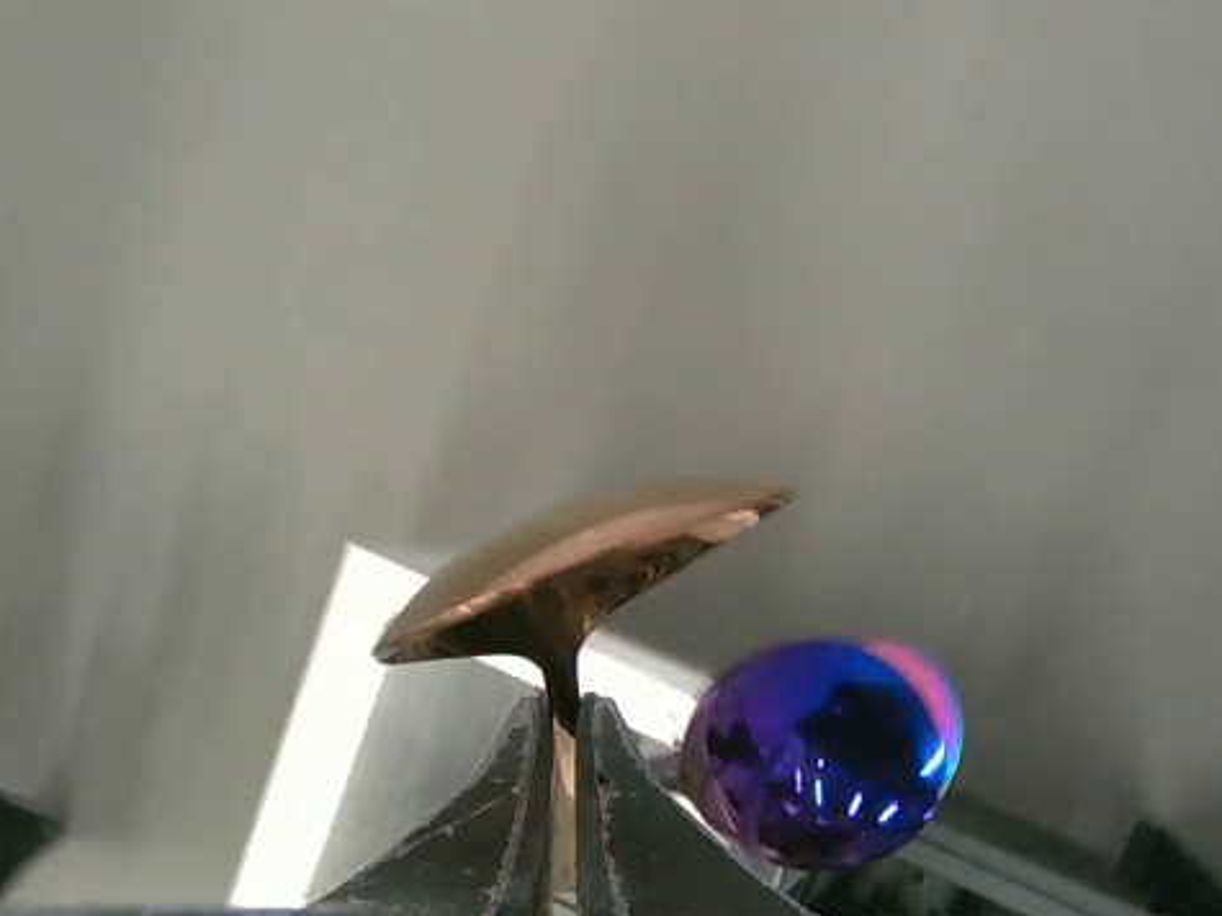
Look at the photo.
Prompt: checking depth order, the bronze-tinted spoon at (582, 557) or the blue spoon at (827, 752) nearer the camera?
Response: the bronze-tinted spoon

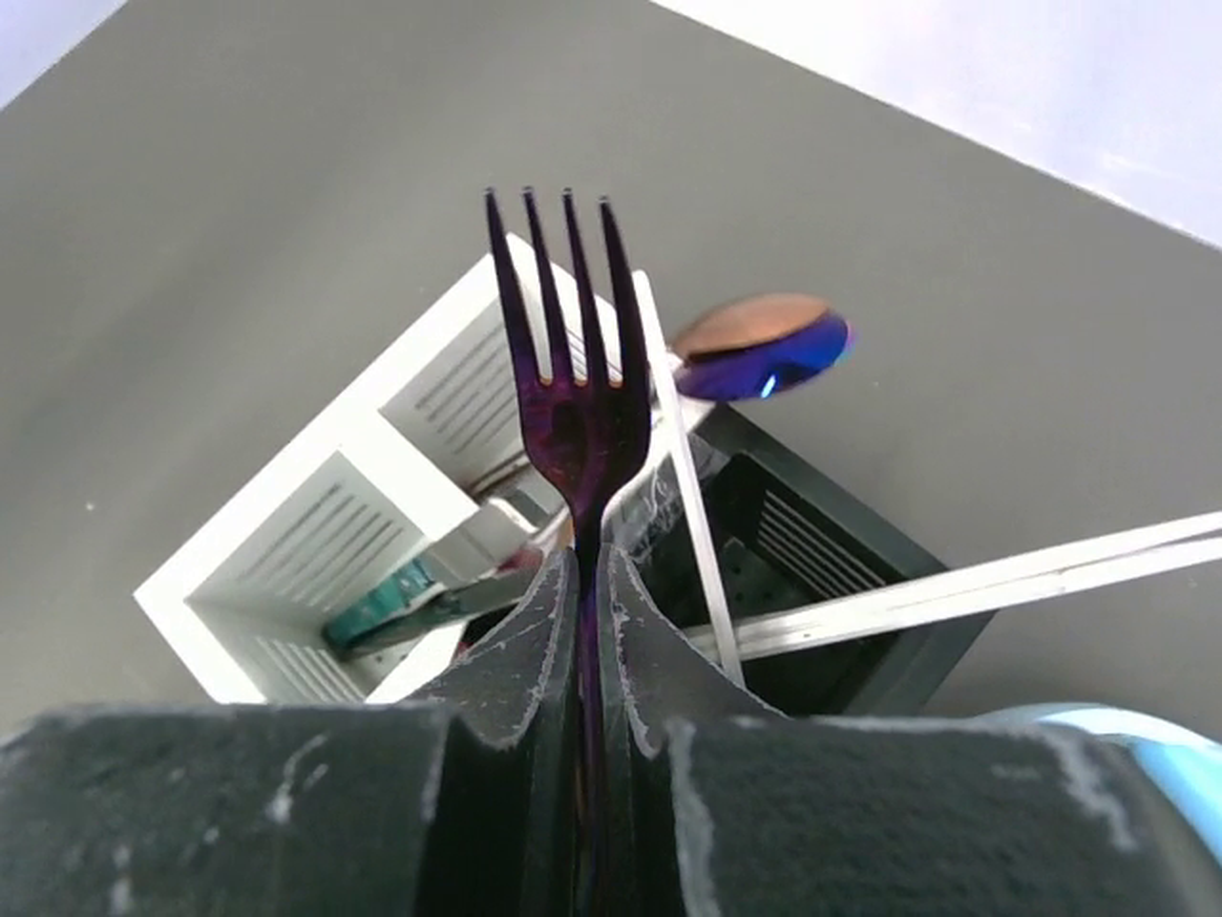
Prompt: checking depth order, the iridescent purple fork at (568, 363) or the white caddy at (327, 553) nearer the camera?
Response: the iridescent purple fork

